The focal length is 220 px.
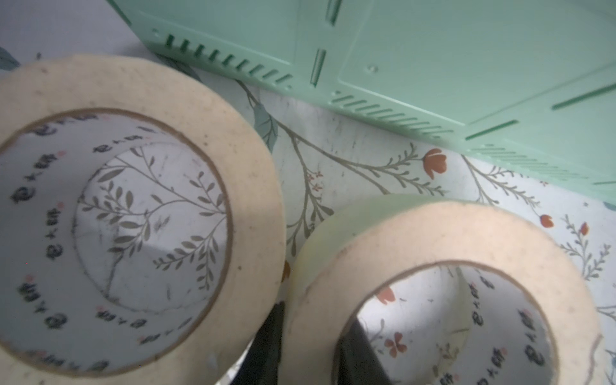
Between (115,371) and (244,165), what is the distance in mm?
77

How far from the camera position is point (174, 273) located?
104 millimetres

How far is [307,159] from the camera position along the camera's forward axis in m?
0.113

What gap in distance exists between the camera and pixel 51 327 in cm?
8.0

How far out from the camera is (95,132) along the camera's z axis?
8.2cm

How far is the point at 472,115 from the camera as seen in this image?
3.45 inches

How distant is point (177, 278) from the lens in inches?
4.08

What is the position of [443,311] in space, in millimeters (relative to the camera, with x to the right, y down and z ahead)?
(76, 62, 120)

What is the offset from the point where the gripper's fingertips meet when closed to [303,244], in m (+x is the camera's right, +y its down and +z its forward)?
(-0.002, -0.025, 0.016)

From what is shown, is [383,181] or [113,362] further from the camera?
[383,181]

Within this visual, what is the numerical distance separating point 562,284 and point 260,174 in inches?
4.35

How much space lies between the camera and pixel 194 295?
10.5 cm

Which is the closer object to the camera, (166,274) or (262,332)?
(262,332)

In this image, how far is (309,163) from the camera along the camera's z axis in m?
0.114

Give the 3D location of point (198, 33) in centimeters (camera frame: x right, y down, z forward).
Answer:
(-4.2, -5.8, 8.4)

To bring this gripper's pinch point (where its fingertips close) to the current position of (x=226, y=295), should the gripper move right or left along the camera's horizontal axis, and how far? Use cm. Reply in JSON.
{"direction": "left", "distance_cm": 2.8}

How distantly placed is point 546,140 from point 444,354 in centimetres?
11.1

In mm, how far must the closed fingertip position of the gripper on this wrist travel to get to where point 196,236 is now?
63

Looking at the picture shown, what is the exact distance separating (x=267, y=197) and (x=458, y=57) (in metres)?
0.071

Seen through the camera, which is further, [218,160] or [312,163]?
[312,163]

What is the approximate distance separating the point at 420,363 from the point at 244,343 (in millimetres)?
101

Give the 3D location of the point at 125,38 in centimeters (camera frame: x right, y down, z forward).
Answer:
(-8.8, -7.0, 10.5)

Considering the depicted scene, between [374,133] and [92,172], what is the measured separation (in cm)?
13.9

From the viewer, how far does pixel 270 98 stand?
11.2 centimetres

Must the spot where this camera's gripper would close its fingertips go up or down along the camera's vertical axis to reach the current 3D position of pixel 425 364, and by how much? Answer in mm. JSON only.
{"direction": "down", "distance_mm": 38}
